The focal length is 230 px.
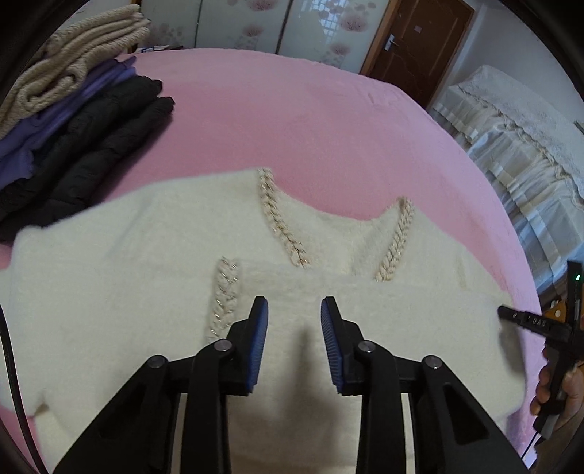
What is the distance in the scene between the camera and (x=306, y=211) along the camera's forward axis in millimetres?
209

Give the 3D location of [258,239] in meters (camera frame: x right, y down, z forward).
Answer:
(-0.025, -0.006, 0.174)

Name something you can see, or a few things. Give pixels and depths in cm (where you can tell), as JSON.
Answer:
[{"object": "cream fuzzy sweater", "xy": [120, 276], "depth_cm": 12.2}, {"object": "brown wooden door", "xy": [416, 43]}, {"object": "pink plush blanket", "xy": [299, 120], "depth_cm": 33.3}]

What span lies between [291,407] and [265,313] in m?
0.067

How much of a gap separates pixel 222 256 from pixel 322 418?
132 mm

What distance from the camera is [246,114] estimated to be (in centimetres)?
31.3

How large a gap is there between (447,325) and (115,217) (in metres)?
0.314

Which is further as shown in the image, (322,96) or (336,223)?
(322,96)

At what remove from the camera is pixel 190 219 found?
163 mm

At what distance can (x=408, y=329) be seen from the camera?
0.526 ft

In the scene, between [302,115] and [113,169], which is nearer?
[113,169]

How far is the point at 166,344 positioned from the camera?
113 mm

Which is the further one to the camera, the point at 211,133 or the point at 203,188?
the point at 211,133

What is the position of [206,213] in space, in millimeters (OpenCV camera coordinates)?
(-68, -27, 170)

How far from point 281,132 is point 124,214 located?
24.0cm

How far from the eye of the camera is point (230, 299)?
5.57 inches

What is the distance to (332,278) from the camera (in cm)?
17.3

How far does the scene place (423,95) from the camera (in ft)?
6.166
